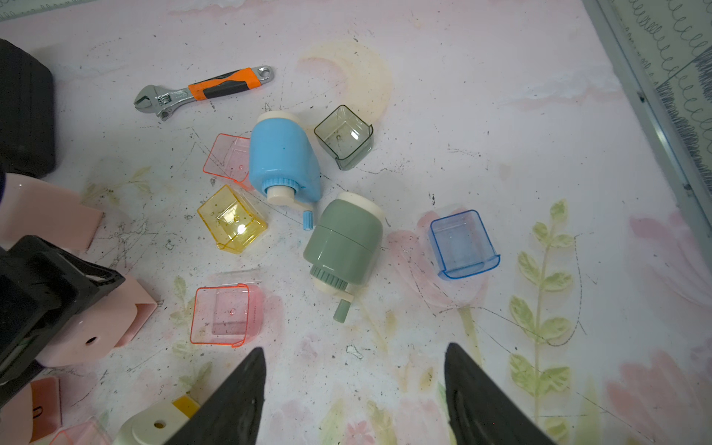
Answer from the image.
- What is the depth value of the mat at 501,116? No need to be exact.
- 31 cm
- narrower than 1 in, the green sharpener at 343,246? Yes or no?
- no
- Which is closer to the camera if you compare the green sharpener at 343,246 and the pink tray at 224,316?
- the green sharpener
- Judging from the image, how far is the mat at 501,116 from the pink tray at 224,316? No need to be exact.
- 39 cm
